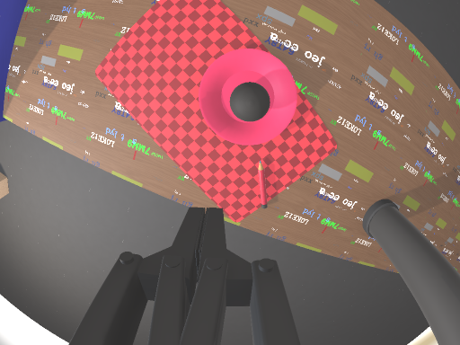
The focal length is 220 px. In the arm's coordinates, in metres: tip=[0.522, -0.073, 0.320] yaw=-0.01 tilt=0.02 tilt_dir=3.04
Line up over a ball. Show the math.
Ball: at (250, 101)
Where the gripper would land: (226, 126)
Error right in the picture ≈ 0.032 m
Error up in the picture ≈ 0.040 m
Picture right, in the arm's axes = (cos(yaw), sin(yaw)) = (cos(-0.01), sin(-0.01)) = (1.000, -0.010)
Picture up, in the arm's axes = (-sin(yaw), cos(yaw)) = (0.010, 1.000)
Move = error right · picture right + error up · picture up = 0.032 · (1.000, -0.010) + 0.040 · (0.010, 1.000) = (0.032, 0.040) m
New position = tip + move = (0.522, -0.073) + (0.032, 0.040) = (0.554, -0.033) m
Length of the move = √(0.032² + 0.040²) = 0.051 m
Lined up before moving (within 0.02 m)? 0.051 ≥ 0.02, so no
